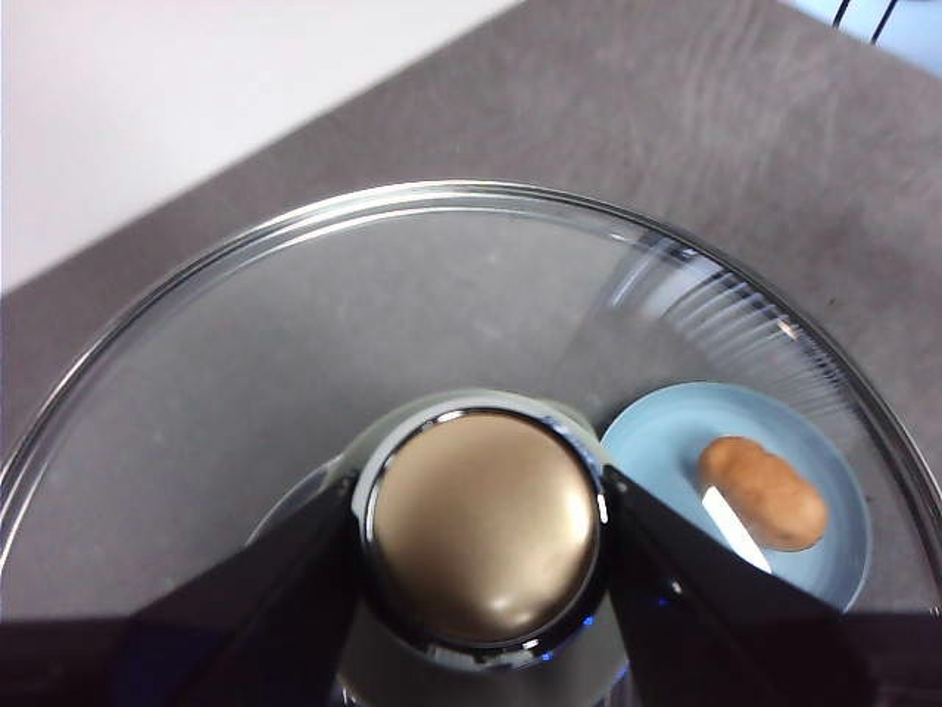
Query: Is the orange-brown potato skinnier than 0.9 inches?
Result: no
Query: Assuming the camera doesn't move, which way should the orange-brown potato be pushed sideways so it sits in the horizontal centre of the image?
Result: left
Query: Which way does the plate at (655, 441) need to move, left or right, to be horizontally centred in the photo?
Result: left
